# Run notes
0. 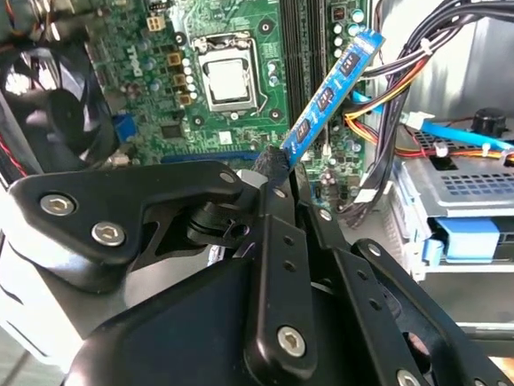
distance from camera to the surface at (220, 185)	11.1 centimetres
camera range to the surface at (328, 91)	15.4 centimetres
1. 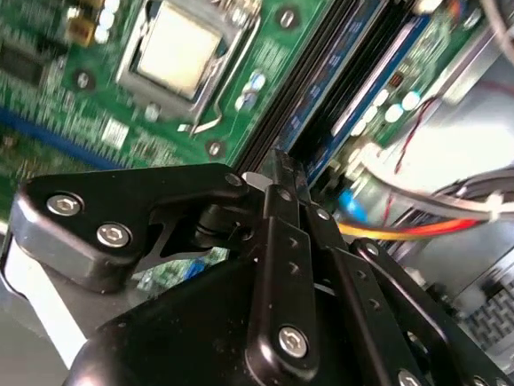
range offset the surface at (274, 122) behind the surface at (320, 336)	10.4 centimetres
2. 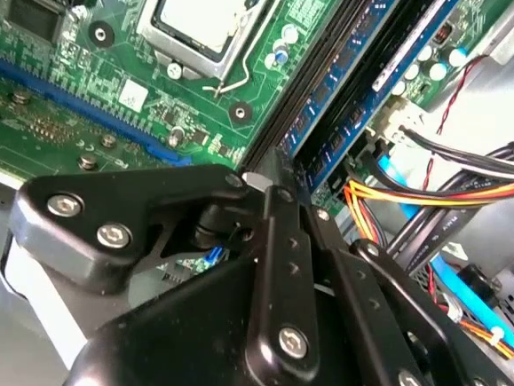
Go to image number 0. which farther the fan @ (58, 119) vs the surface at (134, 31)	the surface at (134, 31)
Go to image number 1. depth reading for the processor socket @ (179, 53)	16.6 centimetres
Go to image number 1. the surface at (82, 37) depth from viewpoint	16.1 centimetres
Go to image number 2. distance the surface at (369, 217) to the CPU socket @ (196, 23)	12.0 centimetres
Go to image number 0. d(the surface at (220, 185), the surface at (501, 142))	24.3 centimetres
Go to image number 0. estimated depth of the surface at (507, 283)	27.4 centimetres
